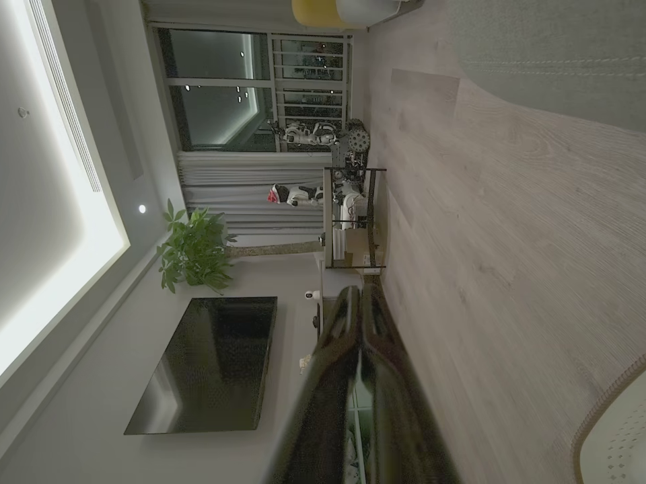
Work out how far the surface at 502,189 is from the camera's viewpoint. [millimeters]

852

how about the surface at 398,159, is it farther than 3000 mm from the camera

no

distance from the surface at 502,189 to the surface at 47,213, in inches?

135.8

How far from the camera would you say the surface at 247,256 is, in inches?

125.6

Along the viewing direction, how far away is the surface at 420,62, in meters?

1.525

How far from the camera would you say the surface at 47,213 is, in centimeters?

294.7

